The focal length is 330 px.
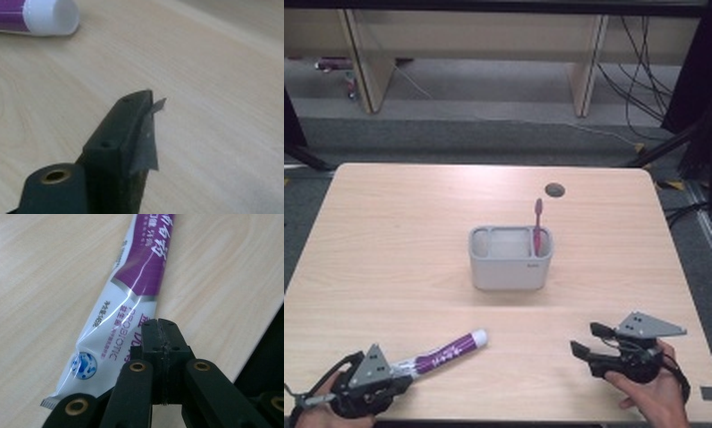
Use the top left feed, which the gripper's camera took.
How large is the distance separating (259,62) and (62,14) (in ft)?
0.461

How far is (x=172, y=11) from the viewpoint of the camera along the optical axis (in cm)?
23.0

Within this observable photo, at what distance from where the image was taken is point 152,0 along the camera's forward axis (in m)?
0.243

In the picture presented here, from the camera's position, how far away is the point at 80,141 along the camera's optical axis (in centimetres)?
18.5

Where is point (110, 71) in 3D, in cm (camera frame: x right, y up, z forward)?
(-1.9, 2.2, 21.1)

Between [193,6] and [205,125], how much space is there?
0.327 ft

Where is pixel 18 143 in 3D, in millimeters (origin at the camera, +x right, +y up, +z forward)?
(-67, -20, 198)

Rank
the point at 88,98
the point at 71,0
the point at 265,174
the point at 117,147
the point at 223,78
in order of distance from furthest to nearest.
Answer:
1. the point at 71,0
2. the point at 88,98
3. the point at 223,78
4. the point at 265,174
5. the point at 117,147

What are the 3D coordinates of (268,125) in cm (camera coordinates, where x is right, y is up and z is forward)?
(6.2, -1.0, 15.4)

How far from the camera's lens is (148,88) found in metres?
0.193

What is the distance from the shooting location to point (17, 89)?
0.743 feet

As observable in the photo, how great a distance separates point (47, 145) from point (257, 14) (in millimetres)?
150

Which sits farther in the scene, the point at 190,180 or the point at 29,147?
the point at 29,147

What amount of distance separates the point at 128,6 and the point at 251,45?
103 mm

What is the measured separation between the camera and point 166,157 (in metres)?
0.162

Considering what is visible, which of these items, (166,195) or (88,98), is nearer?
(166,195)

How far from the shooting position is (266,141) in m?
0.150

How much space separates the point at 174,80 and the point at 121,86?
3.3cm

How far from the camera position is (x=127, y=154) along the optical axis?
7.4 centimetres

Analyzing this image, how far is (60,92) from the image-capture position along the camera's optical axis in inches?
8.38

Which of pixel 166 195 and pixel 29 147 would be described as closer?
pixel 166 195

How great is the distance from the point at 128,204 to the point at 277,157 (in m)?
0.095

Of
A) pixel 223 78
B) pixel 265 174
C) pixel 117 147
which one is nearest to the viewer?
pixel 117 147
